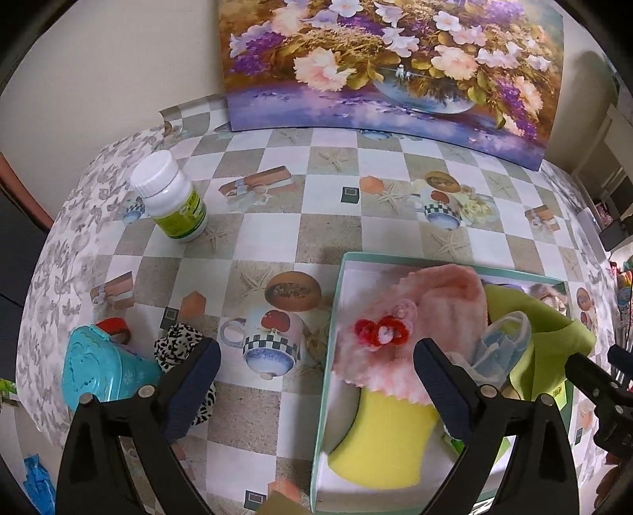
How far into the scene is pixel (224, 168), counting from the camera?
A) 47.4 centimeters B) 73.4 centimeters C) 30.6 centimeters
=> C) 30.6 centimeters
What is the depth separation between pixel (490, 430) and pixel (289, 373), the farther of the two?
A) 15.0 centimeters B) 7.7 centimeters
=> A) 15.0 centimeters
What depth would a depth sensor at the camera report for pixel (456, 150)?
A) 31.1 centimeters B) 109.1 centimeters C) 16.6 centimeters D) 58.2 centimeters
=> A) 31.1 centimeters
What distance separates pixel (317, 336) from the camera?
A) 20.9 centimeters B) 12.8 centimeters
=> A) 20.9 centimeters
